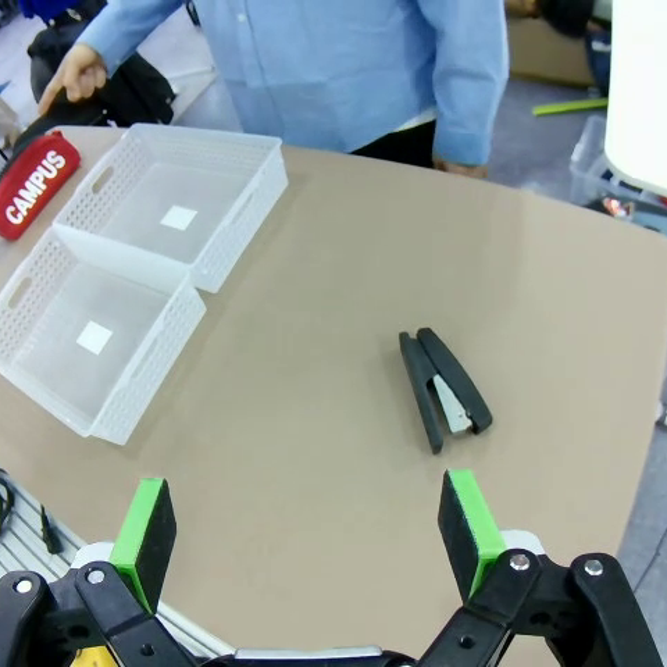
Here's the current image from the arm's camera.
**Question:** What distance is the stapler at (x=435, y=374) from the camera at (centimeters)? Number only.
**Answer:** 46.5

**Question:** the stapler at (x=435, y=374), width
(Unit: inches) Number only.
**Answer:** 2.1

